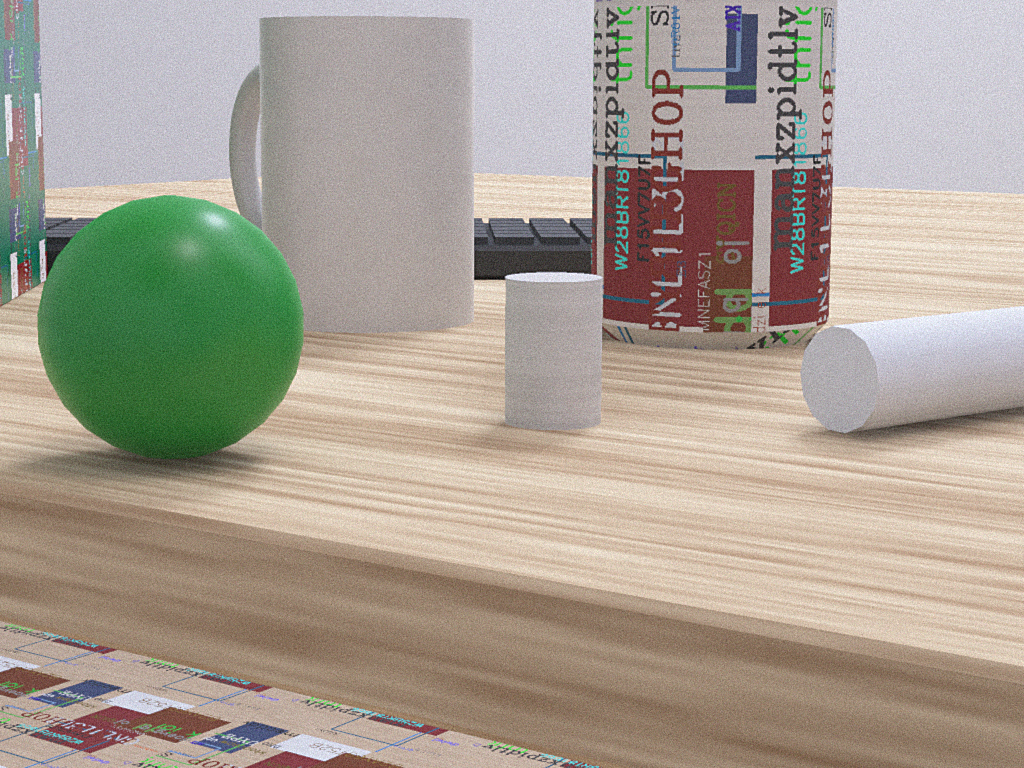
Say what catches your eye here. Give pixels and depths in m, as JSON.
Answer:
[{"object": "mug", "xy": [364, 166], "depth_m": 0.634}]

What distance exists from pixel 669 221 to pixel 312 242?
121mm

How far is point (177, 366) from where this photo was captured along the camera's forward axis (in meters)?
0.402

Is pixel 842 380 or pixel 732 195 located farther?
pixel 732 195

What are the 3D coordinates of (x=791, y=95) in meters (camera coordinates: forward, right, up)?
(0.594, 0.084, 0.086)

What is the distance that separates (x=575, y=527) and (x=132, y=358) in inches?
3.94

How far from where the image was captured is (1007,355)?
0.476 m

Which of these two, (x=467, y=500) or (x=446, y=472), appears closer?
(x=467, y=500)

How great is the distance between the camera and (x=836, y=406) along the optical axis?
460mm

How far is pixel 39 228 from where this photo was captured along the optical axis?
0.783m

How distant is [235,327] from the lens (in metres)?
0.405

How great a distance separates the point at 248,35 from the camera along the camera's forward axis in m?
3.879

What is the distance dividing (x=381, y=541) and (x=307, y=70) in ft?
1.017

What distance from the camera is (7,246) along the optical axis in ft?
2.364

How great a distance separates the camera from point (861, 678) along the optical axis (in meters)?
0.294

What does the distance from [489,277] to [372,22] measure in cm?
20.0

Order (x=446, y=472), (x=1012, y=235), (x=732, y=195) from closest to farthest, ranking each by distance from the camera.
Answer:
(x=446, y=472), (x=732, y=195), (x=1012, y=235)

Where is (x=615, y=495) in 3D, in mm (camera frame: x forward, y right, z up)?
(394, 21, -22)
